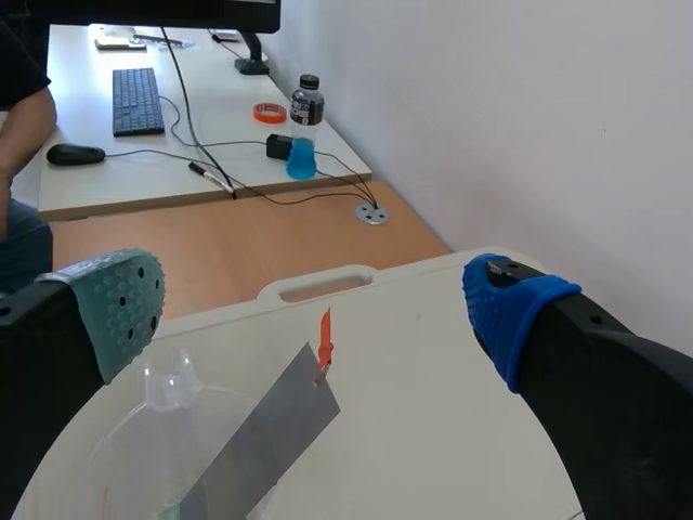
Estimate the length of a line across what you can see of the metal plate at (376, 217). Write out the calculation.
Real size ≈ 6.9 cm
Opposite edges: (356, 210), (388, 218)
Size in pixels = √((388 - 356)² + (218 - 210)²) = 33 px
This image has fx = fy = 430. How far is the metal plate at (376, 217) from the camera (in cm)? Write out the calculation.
Depth = focal length · real size / size in pixels = 430 · 6.9 / 33 = 89.9 cm
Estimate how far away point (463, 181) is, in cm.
79.6
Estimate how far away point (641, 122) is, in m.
0.51
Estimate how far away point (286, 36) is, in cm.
135.0
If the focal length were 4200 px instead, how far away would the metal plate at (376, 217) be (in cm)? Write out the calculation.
Depth = focal length · real size / size in pixels = 4200 · 6.9 / 33 = 878.2 cm
